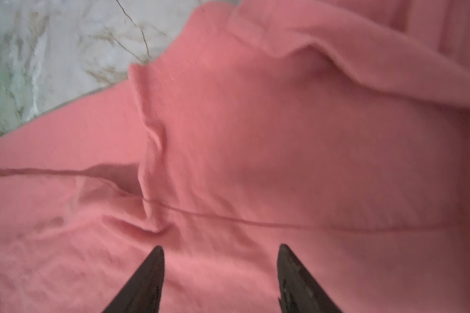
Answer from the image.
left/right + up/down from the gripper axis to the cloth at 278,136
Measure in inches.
It's 1.6 in right and 1.2 in up in the gripper's frame.

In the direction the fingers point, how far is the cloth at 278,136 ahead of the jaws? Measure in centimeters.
5.8 cm.

